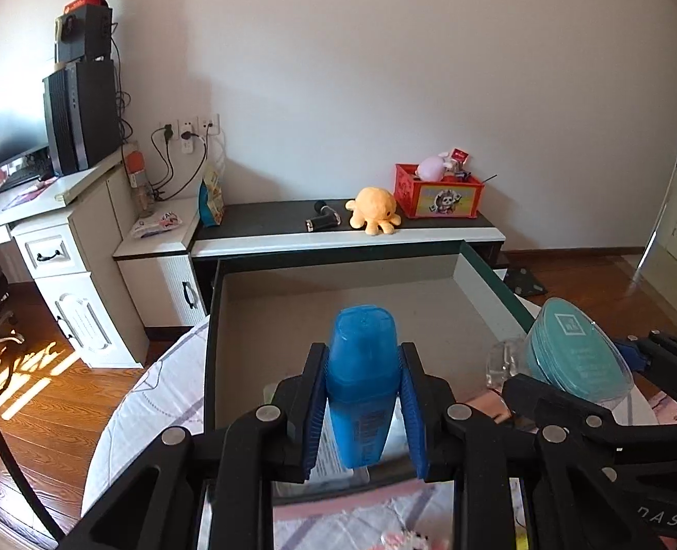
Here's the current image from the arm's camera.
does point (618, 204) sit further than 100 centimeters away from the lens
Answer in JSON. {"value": true}
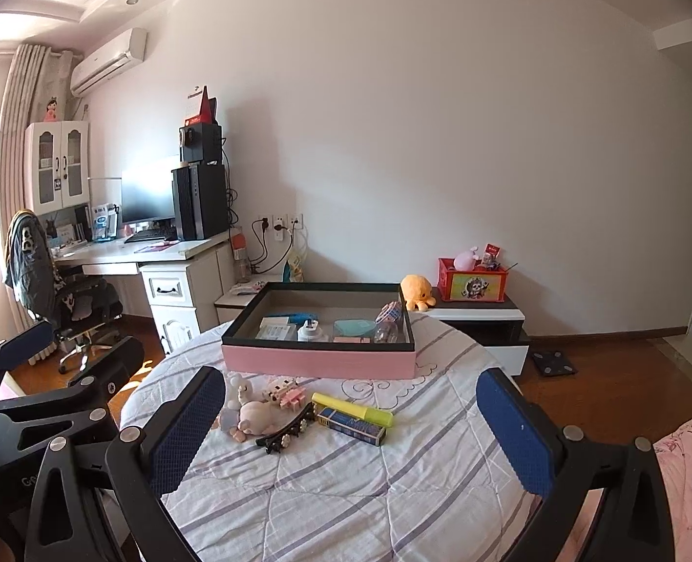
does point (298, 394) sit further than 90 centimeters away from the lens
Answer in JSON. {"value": false}
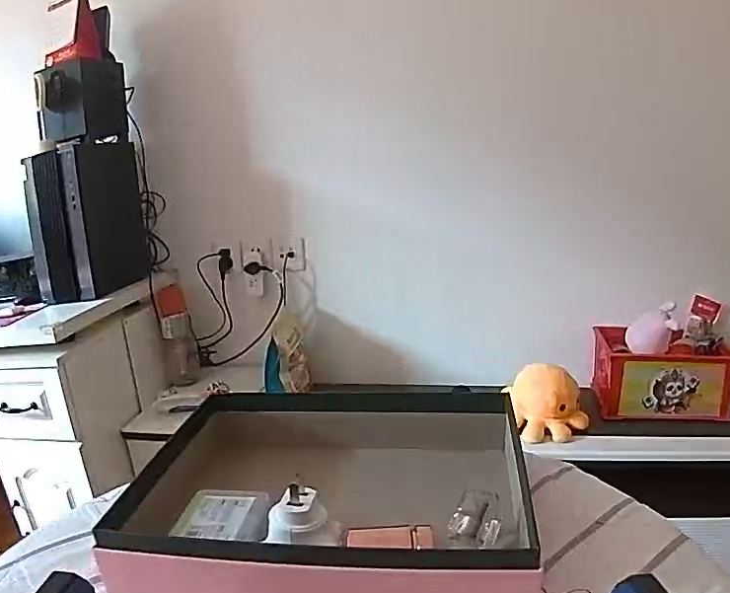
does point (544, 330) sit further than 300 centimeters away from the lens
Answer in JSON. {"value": false}
